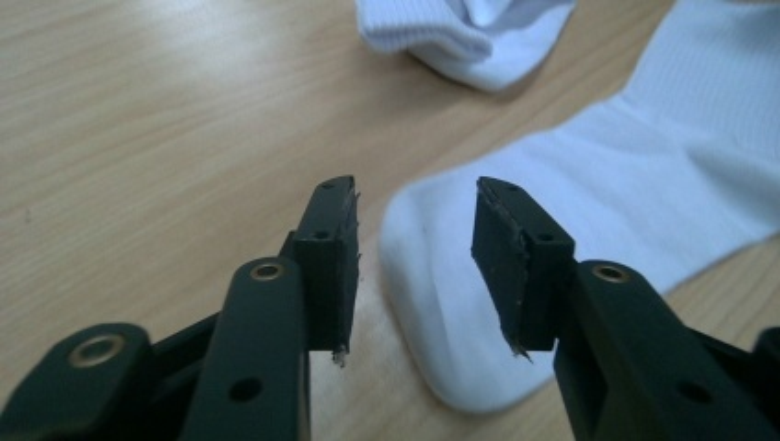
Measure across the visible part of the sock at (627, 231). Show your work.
Physical size ≈ 8.2 cm
Edges: (560, 128), (667, 291)
Size in pixels = sqrt((667 - 560)^2 + (291 - 128)^2) = 195 px
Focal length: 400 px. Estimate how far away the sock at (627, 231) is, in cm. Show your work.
Distance from the camera = focal length * physical size / size in pixels = 400 * 8.2 / 195 = 16.8 cm
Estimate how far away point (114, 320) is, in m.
0.139
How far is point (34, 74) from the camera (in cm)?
20.1
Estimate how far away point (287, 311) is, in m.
0.066
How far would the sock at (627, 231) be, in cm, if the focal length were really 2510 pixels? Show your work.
Distance from the camera = focal length * physical size / size in pixels = 2510 * 8.2 / 195 = 105.5 cm
